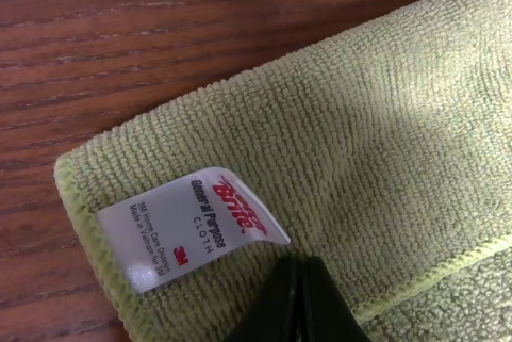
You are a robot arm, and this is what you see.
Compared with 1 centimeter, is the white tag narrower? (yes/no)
No.
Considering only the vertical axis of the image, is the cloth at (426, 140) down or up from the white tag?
Up.
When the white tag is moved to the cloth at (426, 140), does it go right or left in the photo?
Right.
